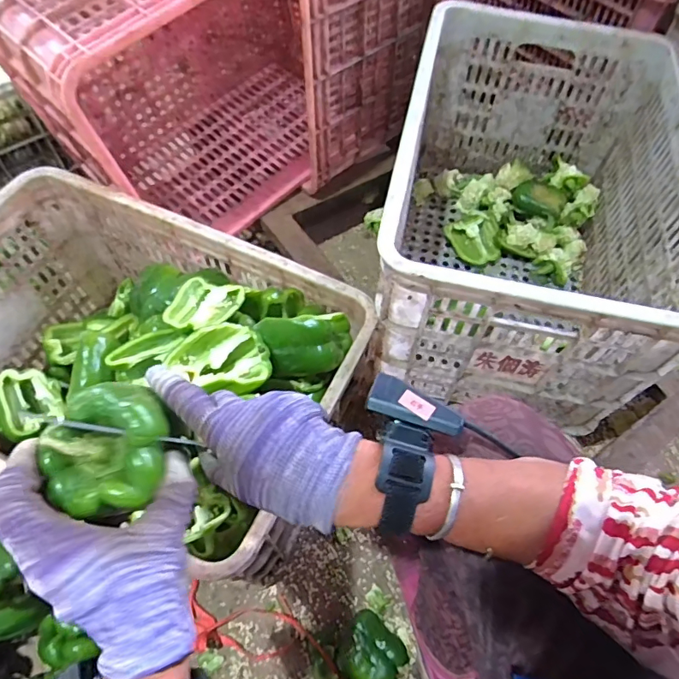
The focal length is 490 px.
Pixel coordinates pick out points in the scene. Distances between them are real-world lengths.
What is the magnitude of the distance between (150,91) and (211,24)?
0.171 meters

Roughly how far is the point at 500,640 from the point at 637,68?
2.718 feet

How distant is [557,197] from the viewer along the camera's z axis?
0.853 meters

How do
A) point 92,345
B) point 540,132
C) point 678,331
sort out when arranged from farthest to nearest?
point 540,132
point 92,345
point 678,331

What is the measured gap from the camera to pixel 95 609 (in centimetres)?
26.6

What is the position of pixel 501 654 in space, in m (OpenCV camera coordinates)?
(0.125, 0.244, 0.358)

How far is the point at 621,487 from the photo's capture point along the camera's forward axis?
29.7 centimetres

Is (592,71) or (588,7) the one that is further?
(588,7)

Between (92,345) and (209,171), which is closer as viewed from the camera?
(92,345)

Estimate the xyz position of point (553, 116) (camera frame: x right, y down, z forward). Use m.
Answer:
(0.371, -0.382, 0.832)

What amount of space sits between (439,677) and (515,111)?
0.875 meters

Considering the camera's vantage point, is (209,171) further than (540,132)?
Yes

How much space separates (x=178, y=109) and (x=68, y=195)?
36.9cm

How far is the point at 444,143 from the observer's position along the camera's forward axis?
0.910m

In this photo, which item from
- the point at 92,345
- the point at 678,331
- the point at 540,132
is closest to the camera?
the point at 678,331

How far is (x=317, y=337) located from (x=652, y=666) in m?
0.386

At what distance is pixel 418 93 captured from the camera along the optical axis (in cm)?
61.0

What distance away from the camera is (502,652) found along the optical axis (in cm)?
35.7

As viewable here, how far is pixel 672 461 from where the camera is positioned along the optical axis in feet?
2.592

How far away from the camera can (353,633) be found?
654 millimetres

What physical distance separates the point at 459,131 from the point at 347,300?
1.581 ft

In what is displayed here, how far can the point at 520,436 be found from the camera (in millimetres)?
363

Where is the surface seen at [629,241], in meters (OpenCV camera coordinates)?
(0.418, -0.139, 0.679)
